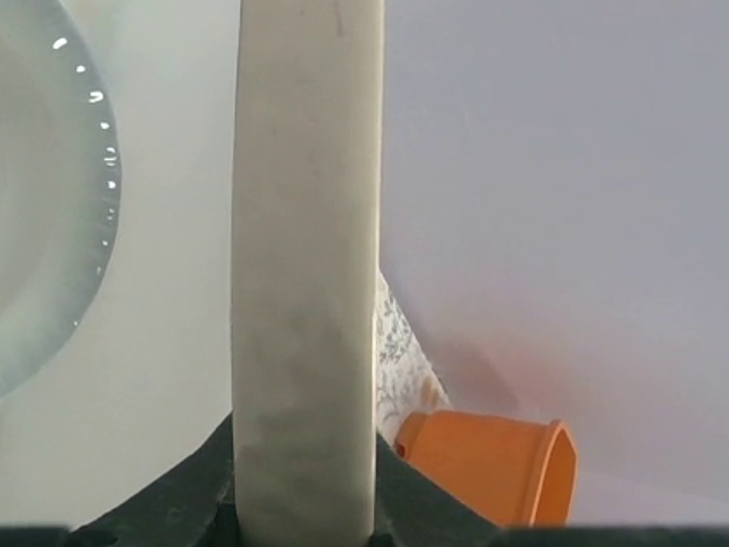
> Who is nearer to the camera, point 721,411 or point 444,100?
point 444,100
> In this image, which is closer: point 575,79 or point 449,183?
point 575,79
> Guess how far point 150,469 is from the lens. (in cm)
40.5
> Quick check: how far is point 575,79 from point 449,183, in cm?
14.6
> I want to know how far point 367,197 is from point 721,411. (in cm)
75.3
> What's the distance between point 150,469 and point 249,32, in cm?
37.5
